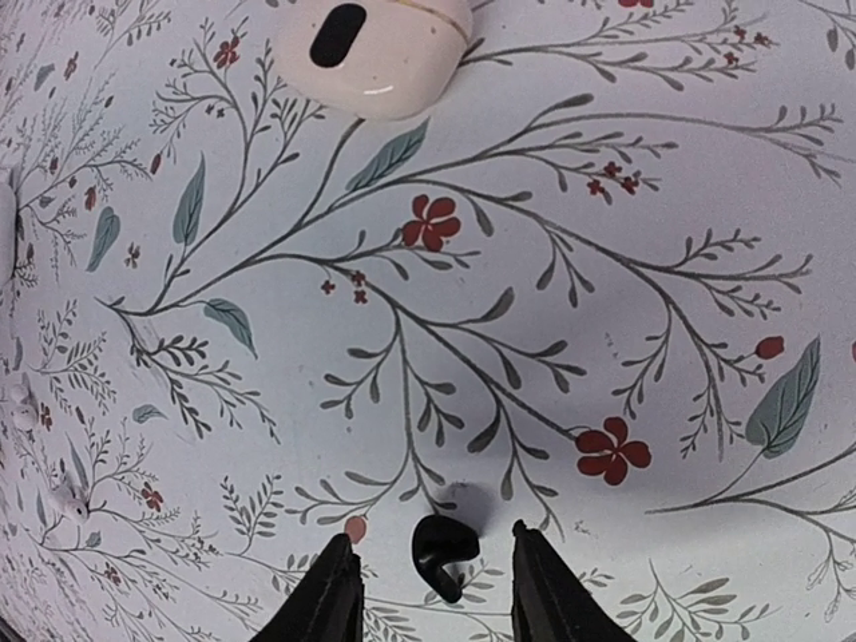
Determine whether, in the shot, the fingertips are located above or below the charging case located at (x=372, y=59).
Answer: In the shot, the fingertips are below the charging case located at (x=372, y=59).
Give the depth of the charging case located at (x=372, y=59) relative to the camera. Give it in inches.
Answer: About 3.8 in.
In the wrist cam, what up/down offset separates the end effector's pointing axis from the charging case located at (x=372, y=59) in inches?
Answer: Move 4.0 in up.
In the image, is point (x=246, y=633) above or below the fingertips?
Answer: In the image, point (x=246, y=633) is below the fingertips.
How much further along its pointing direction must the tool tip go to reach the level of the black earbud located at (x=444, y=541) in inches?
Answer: 0.7 in or so.
